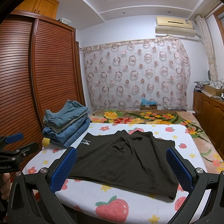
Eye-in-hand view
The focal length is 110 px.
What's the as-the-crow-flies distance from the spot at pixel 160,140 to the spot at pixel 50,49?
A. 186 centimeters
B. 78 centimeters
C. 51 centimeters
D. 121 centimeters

D

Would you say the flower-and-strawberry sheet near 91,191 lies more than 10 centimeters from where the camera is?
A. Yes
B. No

A

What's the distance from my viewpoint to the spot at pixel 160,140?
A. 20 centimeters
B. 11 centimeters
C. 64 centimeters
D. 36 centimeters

D

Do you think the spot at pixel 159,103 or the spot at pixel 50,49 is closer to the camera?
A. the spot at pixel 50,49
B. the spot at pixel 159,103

A

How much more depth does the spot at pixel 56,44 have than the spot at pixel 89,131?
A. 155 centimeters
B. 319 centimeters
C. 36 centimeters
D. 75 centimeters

C

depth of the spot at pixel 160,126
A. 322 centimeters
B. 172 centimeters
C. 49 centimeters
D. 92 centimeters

C

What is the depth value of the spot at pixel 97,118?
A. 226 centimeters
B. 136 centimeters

B

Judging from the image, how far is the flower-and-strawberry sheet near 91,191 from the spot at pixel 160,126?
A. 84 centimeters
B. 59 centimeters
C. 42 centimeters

C

